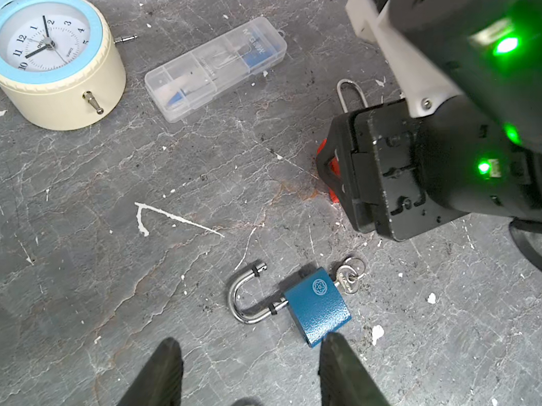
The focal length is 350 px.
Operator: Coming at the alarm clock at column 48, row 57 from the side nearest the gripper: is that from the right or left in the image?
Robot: right
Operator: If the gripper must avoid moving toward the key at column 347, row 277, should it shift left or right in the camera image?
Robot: left
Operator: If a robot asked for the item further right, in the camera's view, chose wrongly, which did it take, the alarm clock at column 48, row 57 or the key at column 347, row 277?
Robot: the alarm clock
